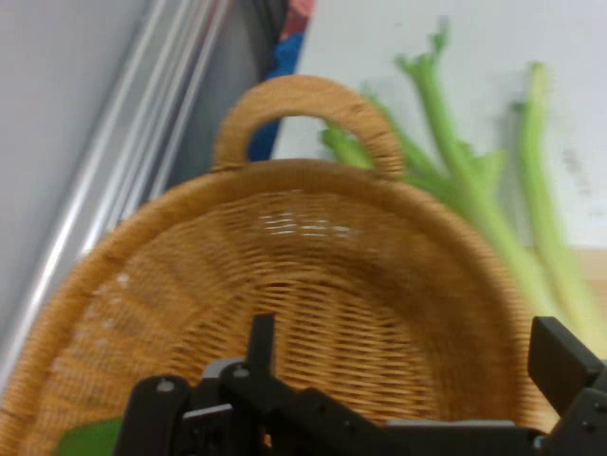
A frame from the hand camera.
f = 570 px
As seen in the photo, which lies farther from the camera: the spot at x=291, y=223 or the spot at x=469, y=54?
spot at x=469, y=54
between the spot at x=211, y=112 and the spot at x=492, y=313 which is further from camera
spot at x=211, y=112
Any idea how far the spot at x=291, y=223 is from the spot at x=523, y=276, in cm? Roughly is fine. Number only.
14
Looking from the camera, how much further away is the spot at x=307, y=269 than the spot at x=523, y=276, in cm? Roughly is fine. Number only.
6
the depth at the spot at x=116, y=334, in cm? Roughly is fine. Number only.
35
